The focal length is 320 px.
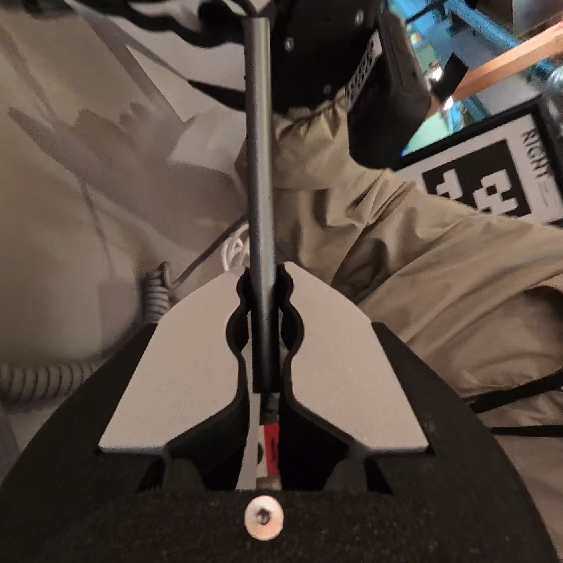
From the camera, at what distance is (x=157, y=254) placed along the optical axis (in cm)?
24.7

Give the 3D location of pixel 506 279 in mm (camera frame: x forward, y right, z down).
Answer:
(397, 268, 0)

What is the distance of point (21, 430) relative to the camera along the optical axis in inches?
5.27

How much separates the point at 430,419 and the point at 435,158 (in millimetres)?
726

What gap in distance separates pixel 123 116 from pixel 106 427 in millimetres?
275

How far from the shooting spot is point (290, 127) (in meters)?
0.322

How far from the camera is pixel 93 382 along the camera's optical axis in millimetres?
73

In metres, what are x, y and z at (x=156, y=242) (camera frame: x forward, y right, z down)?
(0.249, -0.098, -0.029)

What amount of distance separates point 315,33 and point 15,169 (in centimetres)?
18.4

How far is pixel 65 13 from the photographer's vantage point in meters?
0.242

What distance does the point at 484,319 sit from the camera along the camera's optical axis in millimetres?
396

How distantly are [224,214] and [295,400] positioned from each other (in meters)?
0.314

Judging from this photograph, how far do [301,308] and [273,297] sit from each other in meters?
0.019

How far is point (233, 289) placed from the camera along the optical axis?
10.8cm

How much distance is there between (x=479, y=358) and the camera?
37.7 cm

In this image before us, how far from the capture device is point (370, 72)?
0.617 feet

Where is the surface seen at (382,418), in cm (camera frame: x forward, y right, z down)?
(6.8, 2.1, 2.9)

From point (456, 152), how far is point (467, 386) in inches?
19.50
